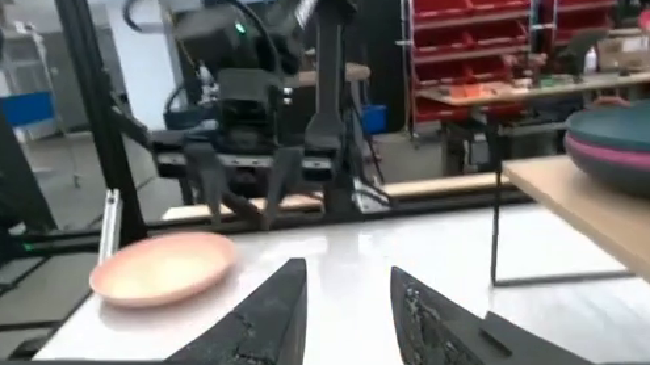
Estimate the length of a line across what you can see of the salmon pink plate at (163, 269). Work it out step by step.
Physical size ≈ 18.5 cm
Edges: (91, 286), (236, 254)
Size in the image = √((236 - 91)² + (286 - 254)²) = 148 px
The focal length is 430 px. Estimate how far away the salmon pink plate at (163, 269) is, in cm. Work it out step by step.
Depth = focal length × physical size / size in the image = 430 × 18.5 / 148 = 53.8 cm
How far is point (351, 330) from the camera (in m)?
0.430
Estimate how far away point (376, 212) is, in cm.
66.9
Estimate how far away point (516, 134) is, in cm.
244.5
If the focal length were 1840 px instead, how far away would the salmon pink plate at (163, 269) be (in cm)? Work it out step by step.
Depth = focal length × physical size / size in the image = 1840 × 18.5 / 148 = 230.0 cm
